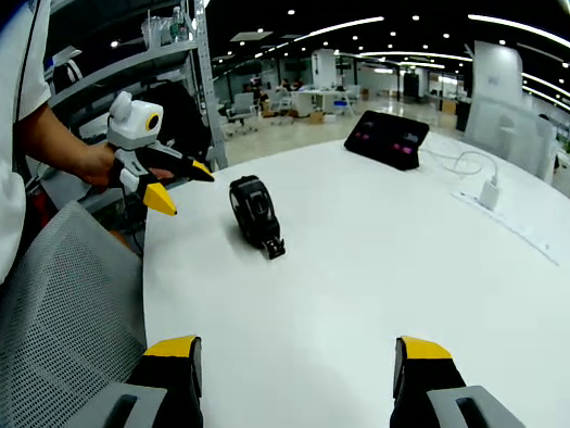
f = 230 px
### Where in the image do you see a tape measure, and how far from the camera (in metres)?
x=257, y=211, 0.307m

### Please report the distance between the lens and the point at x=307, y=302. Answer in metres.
0.226m

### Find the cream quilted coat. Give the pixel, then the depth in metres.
not in the image

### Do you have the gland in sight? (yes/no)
no

